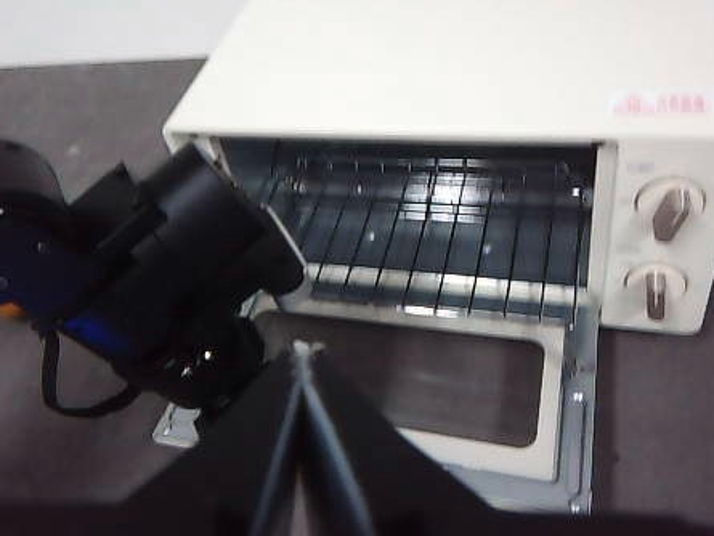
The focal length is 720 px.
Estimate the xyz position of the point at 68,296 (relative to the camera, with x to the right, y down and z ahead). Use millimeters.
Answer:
(-130, 13, 320)

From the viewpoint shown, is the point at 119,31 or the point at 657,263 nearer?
the point at 657,263

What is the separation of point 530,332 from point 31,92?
0.76 m

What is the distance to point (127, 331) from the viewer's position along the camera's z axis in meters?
0.34

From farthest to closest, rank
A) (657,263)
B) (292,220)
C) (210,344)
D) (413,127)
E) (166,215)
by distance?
(292,220) > (657,263) > (413,127) > (210,344) > (166,215)

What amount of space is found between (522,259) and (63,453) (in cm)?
39.5

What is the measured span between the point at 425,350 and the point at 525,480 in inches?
4.89

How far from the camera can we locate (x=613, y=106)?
0.43m

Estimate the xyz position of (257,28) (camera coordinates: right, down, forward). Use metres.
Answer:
(-0.079, -0.192, 0.565)

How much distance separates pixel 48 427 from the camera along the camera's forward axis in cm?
58.5

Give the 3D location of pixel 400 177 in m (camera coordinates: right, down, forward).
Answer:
(0.040, -0.084, 0.665)

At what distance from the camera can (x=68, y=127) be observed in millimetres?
882

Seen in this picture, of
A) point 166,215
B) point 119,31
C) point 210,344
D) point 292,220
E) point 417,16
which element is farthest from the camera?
point 119,31

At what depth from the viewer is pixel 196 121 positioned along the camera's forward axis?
0.49 meters

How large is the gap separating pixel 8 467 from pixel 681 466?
0.49m

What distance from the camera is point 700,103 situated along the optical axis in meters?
0.42

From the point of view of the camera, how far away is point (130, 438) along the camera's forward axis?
0.57m

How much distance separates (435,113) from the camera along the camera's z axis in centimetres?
45.3

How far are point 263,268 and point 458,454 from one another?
0.24 meters

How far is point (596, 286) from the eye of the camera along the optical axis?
518 millimetres

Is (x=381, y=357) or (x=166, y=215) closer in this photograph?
(x=166, y=215)

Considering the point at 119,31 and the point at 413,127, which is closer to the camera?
the point at 413,127

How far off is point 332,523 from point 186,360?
10.95 inches
